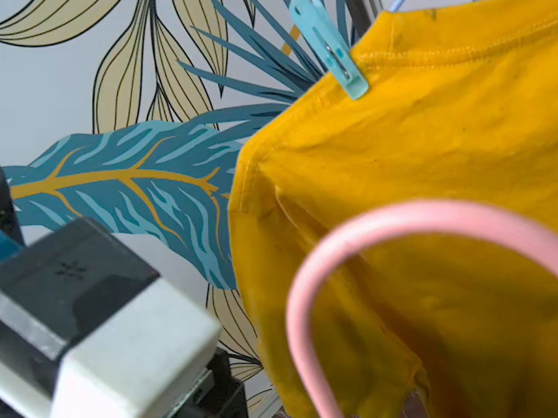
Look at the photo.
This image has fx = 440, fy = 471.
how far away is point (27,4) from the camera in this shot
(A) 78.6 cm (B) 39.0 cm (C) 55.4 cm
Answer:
(C)
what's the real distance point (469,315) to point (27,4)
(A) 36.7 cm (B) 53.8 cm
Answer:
(B)
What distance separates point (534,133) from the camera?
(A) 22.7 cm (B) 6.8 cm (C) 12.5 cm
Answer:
(A)
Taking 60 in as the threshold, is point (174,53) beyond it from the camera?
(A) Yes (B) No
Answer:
(B)
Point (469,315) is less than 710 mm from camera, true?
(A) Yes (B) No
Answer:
(A)
